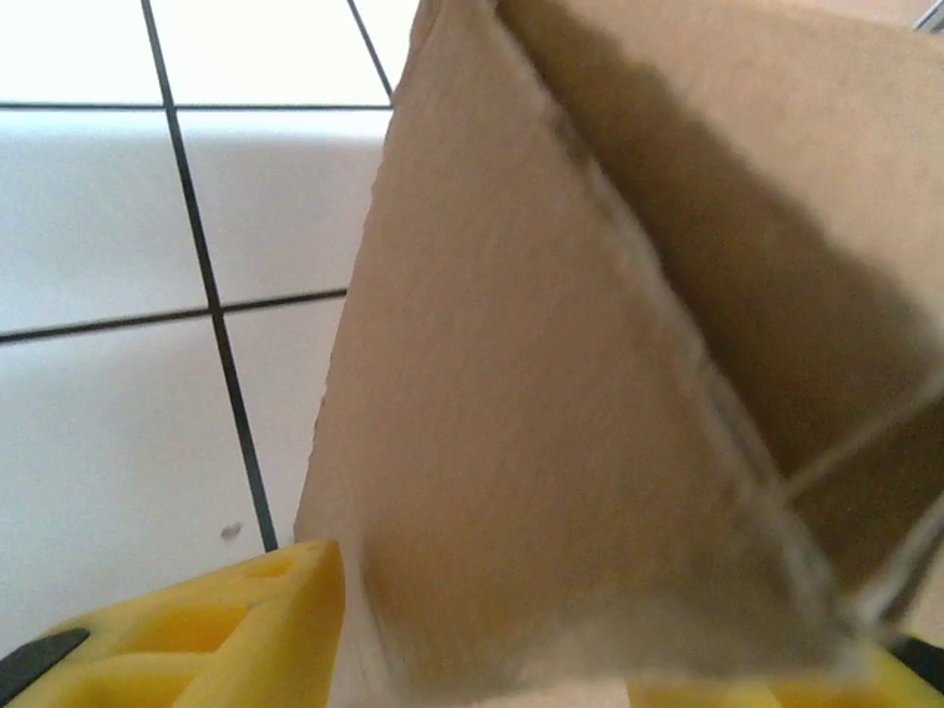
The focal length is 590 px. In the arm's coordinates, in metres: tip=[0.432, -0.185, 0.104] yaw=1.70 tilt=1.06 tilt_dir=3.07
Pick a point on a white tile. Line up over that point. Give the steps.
White tile: at (96, 242)
Going straight down, the gripper lands at: (371, 637)
Offset right in the image ≈ -0.107 m
Offset up in the image ≈ 0.120 m
Image right, in the arm's axes = (cos(yaw), sin(yaw)) = (cos(1.70), sin(1.70)) = (-0.129, 0.992)
Image up, in the arm's axes = (-sin(yaw), cos(yaw)) = (-0.992, -0.129)
Move = offset right · image right + offset up · image up = -0.107 · (-0.129, 0.992) + 0.120 · (-0.992, -0.129) = (-0.105, -0.122) m
Goal = tip + move = (0.432, -0.185) + (-0.105, -0.122) = (0.327, -0.307) m
Distance to move = √((-0.105)² + (-0.122)²) = 0.161 m
Already lined up (within 0.02 m)? 0.161 ≥ 0.02, so no
